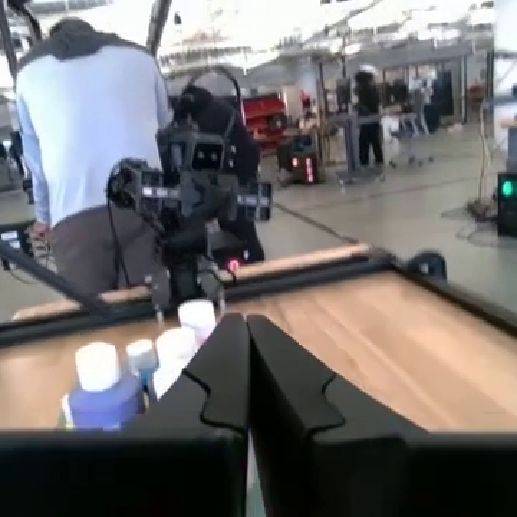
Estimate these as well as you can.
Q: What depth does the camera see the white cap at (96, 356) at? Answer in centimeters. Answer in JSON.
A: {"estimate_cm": 30.8}
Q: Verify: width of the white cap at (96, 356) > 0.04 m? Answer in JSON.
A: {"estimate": false}
